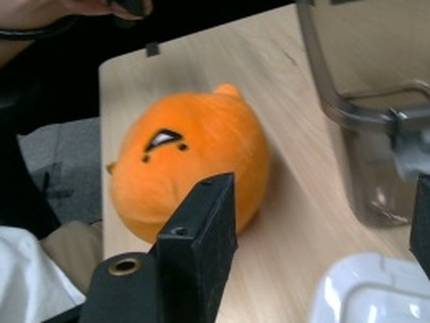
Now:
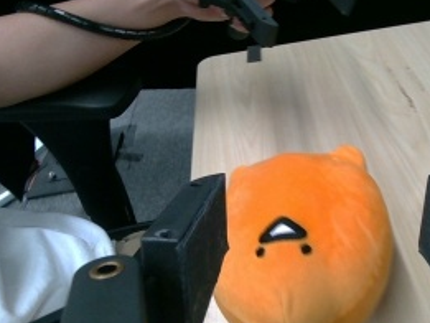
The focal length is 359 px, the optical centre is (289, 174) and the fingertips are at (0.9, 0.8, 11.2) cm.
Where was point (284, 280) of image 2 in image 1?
[167, 175]
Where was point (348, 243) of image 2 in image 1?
[219, 139]
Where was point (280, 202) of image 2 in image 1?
[159, 120]
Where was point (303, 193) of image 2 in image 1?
[179, 112]
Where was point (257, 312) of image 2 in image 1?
[151, 205]
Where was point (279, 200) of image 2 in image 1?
[158, 119]
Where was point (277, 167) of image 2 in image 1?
[160, 102]
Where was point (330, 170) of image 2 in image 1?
[205, 97]
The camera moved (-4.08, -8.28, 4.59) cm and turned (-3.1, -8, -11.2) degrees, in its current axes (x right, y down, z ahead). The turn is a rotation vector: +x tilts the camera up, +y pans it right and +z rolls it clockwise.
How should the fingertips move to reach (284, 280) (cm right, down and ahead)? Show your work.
In image 1: (167, 175)
Lens distortion: small
With the camera's turn undone = (167, 175) rotated by (3.1, 8, 11.2) degrees = (224, 138)
Disparity in y = 138 − 280 = -142 px
Pixels from centre = 138 − 174 = -36 px
Depth = (focal length × move down − pixels from centre × move ahead) / disparity = (359 × (-8.28) − (-36) × 4.59) / (-142) = (-2972.52 − (-165.24)) / (-142) = -2807.28 / (-142) = 19.8 cm
Right of the camera = (x − centre x) × depth / focal length = (284 − 289) × 19.8 / 359 = -0.3 cm
Down from the camera = (y − centre y) × depth / focal length = (280 − 174) × 19.8 / 359 = 5.8 cm
Offset = (right, down, depth) − fingertips = (-0.3, 5.8, 19.8) − (0.9, 0.8, 11.2) = (-1.2, 5.0, 8.6) cm
Between the fingers? no
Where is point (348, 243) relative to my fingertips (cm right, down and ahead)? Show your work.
In image 1: (219, 139)
Lens distortion: small
With the camera's turn undone = (219, 139) rotated by (3.1, 8, 11.2) degrees = (279, 112)
Disparity in y = 112 − 243 = -131 px
Pixels from centre = 112 − 174 = -62 px
Depth = (focal length × move down − pixels from centre × move ahead) / disparity = (359 × (-8.28) − (-62) × 4.59) / (-131) = (-2972.52 − (-284.58)) / (-131) = -2687.94 / (-131) = 20.5 cm
Right of the camera = (x − centre x) × depth / focal length = (348 − 289) × 20.5 / 359 = 3.4 cm
Down from the camera = (y − centre y) × depth / focal length = (243 − 174) × 20.5 / 359 = 3.9 cm
Offset = (right, down, depth) − fingertips = (3.4, 3.9, 20.5) − (0.9, 0.8, 11.2) = (2.5, 3.1, 9.3) cm
Between the fingers? no
